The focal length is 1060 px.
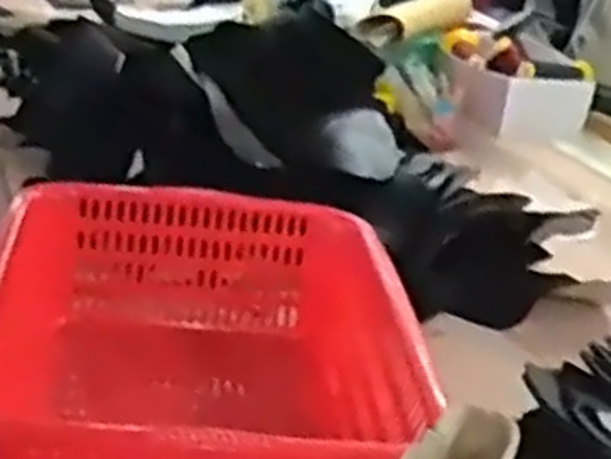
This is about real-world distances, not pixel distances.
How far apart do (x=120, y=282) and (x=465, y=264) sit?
15.17 inches

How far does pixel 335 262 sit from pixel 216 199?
0.129 meters

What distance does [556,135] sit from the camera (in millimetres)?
1603

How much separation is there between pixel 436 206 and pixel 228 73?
266 millimetres

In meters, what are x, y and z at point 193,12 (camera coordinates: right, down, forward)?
(-0.159, -0.306, 1.523)

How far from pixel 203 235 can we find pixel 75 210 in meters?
0.125

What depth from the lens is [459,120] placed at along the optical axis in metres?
1.648

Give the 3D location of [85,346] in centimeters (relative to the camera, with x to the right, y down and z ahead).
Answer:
(-21.5, 11.4, 102.3)

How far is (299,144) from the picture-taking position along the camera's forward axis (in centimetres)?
114.5

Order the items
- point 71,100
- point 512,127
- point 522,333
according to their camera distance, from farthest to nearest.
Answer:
point 512,127 → point 71,100 → point 522,333

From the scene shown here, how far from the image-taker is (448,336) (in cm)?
109.1

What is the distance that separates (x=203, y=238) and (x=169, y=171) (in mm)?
137

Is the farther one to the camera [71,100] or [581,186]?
[581,186]

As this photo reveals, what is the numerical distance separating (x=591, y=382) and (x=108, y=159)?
2.098ft

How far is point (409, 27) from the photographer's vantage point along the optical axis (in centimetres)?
168.1

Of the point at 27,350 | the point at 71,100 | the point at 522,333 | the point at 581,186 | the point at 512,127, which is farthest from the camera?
the point at 512,127

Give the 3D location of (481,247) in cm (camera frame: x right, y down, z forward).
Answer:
(19.3, 2.0, 117.0)

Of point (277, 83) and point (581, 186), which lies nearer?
point (277, 83)

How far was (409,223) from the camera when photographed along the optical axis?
112.8cm

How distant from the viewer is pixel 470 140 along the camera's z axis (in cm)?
163.3

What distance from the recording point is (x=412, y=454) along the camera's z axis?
53.9 cm

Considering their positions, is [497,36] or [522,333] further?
[497,36]

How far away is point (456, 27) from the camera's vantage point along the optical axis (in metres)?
1.757
